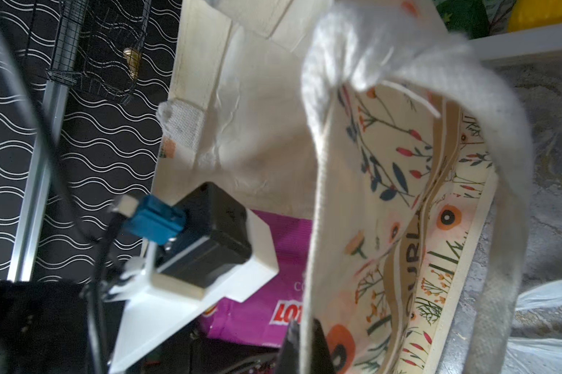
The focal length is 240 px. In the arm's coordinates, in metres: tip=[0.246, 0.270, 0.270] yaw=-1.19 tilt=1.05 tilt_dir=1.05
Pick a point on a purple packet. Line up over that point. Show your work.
Purple packet: at (259, 330)
Where the gripper would land: (472, 292)
Gap right in the image ≈ -0.071 m
Gap up in the image ≈ -0.014 m
Image right, in the arm's axes = (cos(yaw), sin(yaw)) = (cos(-1.19), sin(-1.19)) = (0.372, -0.928)
Image up, in the arm's axes = (-sin(yaw), cos(yaw)) = (0.928, 0.372)
Move = gap right × image right + gap up × image up = -0.071 × (0.372, -0.928) + (-0.014) × (0.928, 0.372) = (-0.039, 0.061) m
New position = tip + move = (0.246, 0.270) + (-0.039, 0.061) = (0.207, 0.331) m
Distance to move = √((-0.039)² + 0.061²) = 0.072 m
Already lined up (within 0.02 m)? 0.072 ≥ 0.02, so no
